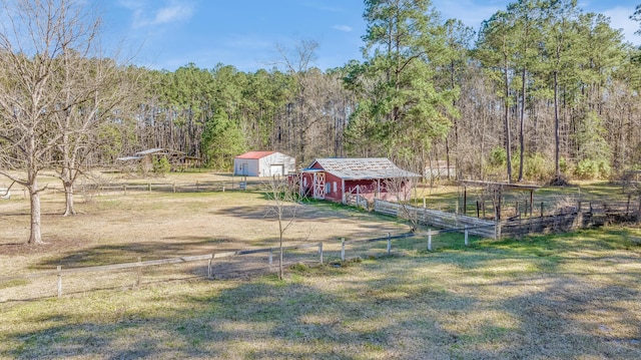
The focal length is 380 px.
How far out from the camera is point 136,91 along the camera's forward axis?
19422 millimetres

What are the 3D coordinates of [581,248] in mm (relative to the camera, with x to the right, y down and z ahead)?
(10485, 2737, 15188)

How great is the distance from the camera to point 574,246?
1551 cm

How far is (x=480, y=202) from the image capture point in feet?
74.4

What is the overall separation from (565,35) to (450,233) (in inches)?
1185

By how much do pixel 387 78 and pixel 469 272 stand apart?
1102 inches

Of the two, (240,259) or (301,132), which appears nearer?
(240,259)

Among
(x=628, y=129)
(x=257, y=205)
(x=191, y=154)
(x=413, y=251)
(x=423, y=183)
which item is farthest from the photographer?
(x=191, y=154)

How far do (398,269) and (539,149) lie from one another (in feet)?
146

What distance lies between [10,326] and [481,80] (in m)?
54.1

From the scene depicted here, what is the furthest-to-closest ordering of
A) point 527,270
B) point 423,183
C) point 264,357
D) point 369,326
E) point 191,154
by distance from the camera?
1. point 191,154
2. point 423,183
3. point 527,270
4. point 369,326
5. point 264,357

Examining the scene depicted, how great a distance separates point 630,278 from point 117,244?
18564 millimetres

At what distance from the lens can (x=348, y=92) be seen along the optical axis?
203 feet

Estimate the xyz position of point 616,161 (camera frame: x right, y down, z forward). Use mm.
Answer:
(34359, -2093, 43875)

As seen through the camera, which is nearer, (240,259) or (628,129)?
(240,259)

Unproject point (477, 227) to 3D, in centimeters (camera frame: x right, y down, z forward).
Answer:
(665, 200, 1603)

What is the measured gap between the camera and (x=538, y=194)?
31109 millimetres

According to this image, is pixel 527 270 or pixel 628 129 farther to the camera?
pixel 628 129

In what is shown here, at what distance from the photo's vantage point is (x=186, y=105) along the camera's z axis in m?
73.2

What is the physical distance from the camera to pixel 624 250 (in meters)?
15.1

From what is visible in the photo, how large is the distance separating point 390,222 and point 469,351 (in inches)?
559

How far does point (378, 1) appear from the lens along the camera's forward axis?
114 feet

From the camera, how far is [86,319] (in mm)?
8359
